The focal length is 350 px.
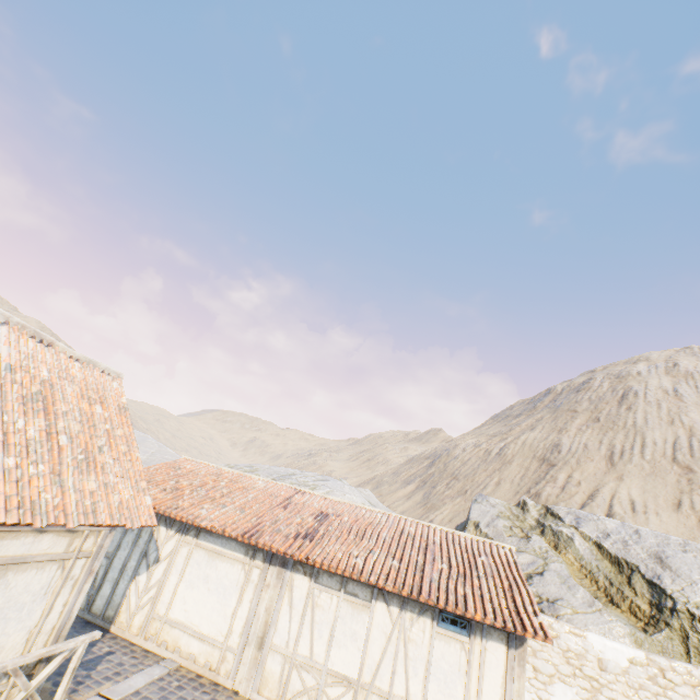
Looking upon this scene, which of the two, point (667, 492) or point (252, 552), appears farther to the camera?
point (667, 492)

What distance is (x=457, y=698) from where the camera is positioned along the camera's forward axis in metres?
7.25

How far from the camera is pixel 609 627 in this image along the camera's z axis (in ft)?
35.8

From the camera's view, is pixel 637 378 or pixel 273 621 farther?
pixel 637 378

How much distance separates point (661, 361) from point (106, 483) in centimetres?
8497

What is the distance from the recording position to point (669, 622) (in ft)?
37.0

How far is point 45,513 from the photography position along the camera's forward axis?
5516 millimetres

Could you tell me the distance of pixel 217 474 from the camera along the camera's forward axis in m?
12.7

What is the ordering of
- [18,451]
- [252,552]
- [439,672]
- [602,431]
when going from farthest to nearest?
1. [602,431]
2. [252,552]
3. [439,672]
4. [18,451]

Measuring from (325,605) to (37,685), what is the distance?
527cm

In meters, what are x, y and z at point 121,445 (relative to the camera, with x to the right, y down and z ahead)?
(-5.30, 2.23, 8.14)

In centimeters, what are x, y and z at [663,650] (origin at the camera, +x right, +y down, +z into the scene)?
(974, 934, 1088)

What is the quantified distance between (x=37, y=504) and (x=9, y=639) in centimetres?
197

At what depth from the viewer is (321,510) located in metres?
11.0

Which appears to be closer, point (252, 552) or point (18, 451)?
point (18, 451)

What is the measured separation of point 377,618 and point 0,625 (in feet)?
22.5

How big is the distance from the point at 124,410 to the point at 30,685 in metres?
5.17

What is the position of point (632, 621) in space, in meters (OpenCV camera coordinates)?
(9.67, 9.29, 11.97)

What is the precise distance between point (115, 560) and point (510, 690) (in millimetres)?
10266

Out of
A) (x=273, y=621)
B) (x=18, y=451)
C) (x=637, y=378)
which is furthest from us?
(x=637, y=378)

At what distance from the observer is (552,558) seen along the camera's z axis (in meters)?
14.7

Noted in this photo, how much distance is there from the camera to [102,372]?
9.03 metres

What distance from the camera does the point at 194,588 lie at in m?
9.12
